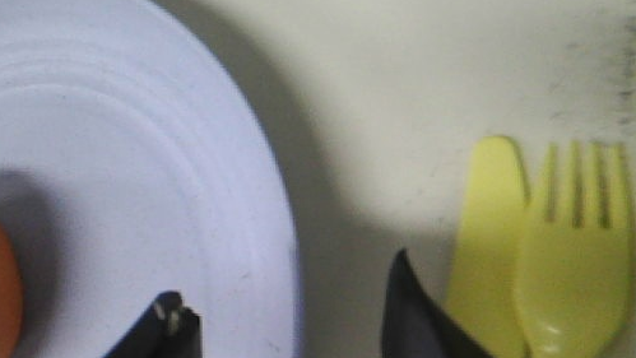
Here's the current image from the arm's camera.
(1) Which side should I shove the plate seen at (40, 93) from, left or right, so it slides out of the frame across the closer side edge? Return JSON.
Solution: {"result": "right"}
(2) Suppose a toy car drives from the plate seen at (40, 93) straight to the photo's right side. Does it have to cross the middle of the photo? Return JSON.
Solution: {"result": "yes"}
